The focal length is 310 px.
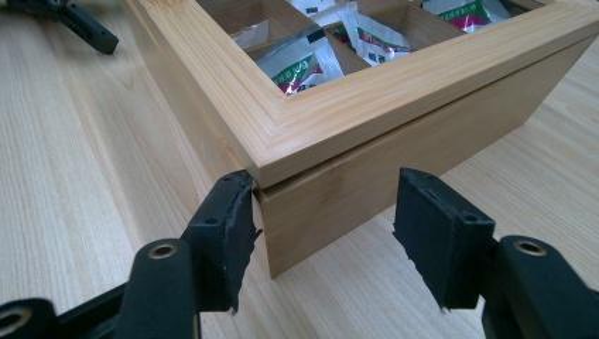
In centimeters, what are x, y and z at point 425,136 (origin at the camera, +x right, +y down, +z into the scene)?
(5.8, -1.5, 14.0)

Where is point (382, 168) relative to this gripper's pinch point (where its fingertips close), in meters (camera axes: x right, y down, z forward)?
(0.029, -0.007, 0.026)

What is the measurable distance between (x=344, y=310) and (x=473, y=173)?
0.13 metres

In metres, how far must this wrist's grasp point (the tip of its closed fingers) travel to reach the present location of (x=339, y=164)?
0.01

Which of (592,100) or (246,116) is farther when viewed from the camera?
(592,100)

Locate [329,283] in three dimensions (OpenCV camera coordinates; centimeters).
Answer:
(1.6, 5.9, 15.9)

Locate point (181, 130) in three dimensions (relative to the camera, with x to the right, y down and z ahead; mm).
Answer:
(-85, -28, 223)

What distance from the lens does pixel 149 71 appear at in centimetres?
26.5

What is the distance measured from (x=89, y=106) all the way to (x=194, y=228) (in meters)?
0.23

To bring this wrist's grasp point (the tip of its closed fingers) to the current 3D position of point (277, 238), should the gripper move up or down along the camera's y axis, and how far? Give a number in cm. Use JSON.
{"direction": "down", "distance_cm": 2.2}

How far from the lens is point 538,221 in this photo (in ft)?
0.61

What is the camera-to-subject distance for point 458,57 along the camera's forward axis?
12.8 cm

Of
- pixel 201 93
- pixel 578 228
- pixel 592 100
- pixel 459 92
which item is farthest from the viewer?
pixel 592 100

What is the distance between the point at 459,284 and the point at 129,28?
0.36 m

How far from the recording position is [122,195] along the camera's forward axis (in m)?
0.19

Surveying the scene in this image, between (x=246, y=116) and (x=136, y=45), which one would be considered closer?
(x=246, y=116)

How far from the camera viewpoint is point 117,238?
0.17 metres

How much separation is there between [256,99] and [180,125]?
0.14 m

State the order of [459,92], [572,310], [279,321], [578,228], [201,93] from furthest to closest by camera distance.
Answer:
1. [578,228]
2. [279,321]
3. [459,92]
4. [201,93]
5. [572,310]

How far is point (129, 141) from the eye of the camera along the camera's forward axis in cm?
21.5

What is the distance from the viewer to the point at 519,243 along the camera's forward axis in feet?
0.21

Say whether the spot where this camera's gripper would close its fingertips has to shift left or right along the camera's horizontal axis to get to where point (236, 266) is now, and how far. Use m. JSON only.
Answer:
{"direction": "left", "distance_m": 0.024}

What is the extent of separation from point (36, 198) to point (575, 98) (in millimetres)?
410

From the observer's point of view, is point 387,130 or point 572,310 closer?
point 572,310

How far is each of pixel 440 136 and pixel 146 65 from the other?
9.61 inches

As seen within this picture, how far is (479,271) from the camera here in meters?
0.07

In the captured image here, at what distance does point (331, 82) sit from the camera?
0.368 ft
